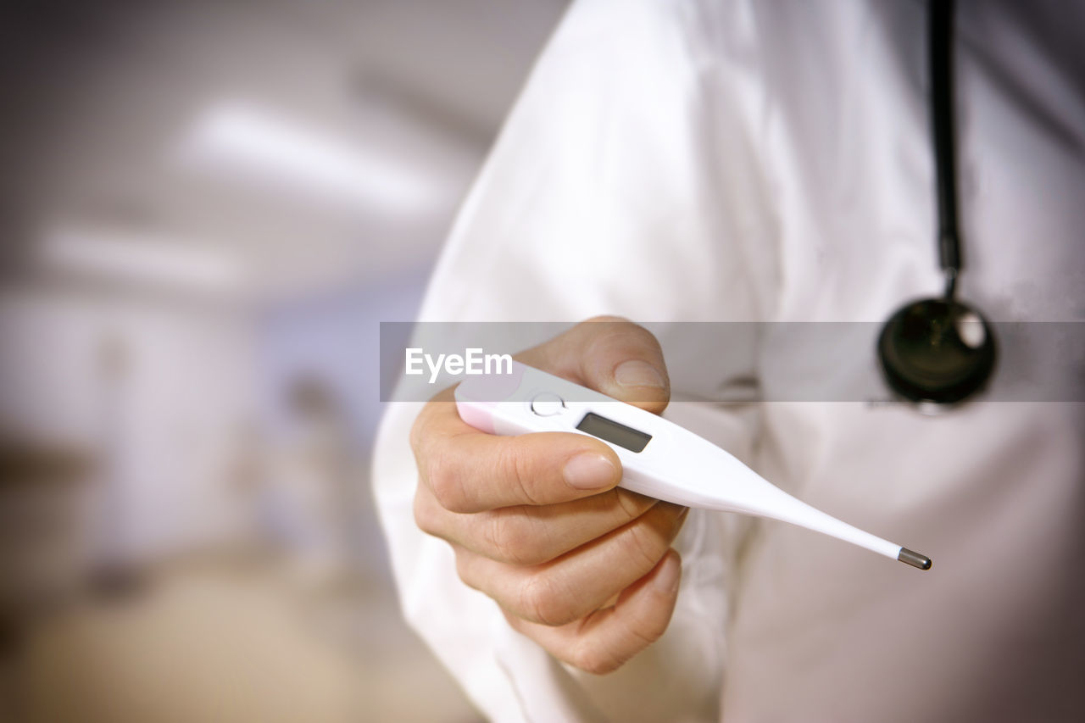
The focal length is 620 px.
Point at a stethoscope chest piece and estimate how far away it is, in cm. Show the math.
Pixel: (937, 352)
Edge pixels: (878, 348), (995, 354)
Size in pixels = √((995 − 878)² + (354 − 348)²) = 117 px
Real size ≈ 4.4 cm
Distance = focal length × real size ÷ size in pixels = 620 × 4.4 ÷ 117 = 23.3 cm
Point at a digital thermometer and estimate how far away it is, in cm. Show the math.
Pixel: (648, 451)
Edge pixels: (462, 382), (928, 564)
Size in pixels = √((928 − 462)² + (564 − 382)²) = 500 px
Real size ≈ 12.3 cm
Distance = focal length × real size ÷ size in pixels = 620 × 12.3 ÷ 500 = 15.3 cm
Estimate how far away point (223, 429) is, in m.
0.313
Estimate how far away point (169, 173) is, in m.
0.307
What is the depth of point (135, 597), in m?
0.298
